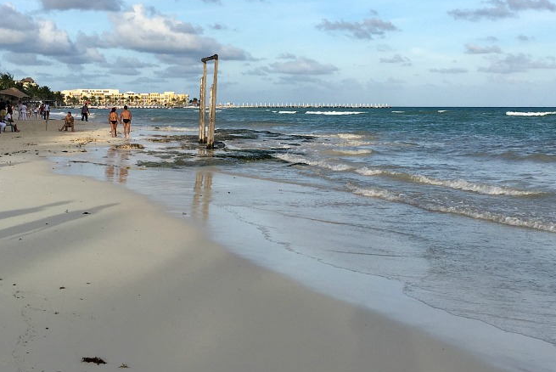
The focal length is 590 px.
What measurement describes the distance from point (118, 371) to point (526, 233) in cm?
669

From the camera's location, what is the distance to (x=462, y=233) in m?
8.21

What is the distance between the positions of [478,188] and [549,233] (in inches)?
174

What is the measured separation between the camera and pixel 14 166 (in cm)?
1353

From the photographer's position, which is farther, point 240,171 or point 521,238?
point 240,171

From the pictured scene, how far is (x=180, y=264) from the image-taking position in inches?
234

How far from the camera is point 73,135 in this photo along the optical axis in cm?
2853

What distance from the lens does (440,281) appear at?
5835 mm

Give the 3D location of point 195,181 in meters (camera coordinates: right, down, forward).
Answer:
(-1.86, -0.11, 13.32)

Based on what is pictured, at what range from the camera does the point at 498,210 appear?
10156 millimetres

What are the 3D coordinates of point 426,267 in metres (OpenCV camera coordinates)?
(1.59, 0.87, 6.35)

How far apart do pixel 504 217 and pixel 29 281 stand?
7271 millimetres

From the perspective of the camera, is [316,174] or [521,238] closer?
[521,238]

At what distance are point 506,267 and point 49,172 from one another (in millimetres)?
9867

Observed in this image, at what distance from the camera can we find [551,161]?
20277 millimetres

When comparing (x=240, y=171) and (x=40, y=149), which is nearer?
(x=240, y=171)

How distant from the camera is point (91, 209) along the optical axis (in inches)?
341

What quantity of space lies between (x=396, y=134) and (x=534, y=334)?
36.9 metres

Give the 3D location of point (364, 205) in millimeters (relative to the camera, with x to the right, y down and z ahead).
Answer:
(1524, 347, 10425)

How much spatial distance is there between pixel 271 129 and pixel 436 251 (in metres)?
40.4

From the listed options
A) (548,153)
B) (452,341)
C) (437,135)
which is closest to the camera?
(452,341)

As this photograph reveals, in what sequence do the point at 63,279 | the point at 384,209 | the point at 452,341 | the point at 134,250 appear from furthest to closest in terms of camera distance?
the point at 384,209
the point at 134,250
the point at 63,279
the point at 452,341

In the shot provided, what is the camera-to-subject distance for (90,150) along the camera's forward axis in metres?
20.3
